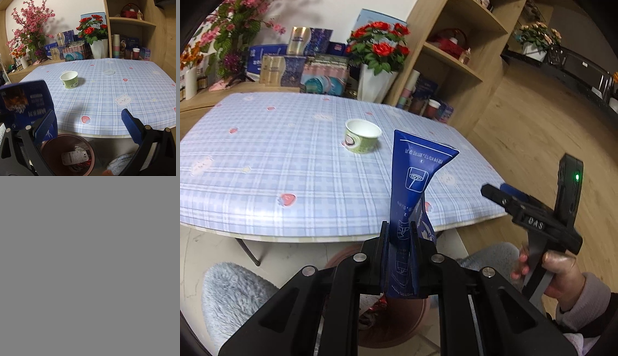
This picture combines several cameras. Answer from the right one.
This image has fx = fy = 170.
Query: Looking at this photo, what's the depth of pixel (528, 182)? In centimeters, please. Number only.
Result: 62.0
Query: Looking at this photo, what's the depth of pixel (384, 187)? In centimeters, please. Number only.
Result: 32.9
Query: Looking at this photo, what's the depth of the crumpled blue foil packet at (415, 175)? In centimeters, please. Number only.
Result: 9.1
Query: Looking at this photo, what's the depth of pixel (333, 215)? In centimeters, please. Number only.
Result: 24.4
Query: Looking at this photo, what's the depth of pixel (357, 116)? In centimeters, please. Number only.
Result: 52.9
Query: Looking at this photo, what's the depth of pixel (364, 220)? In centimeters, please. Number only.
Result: 26.4
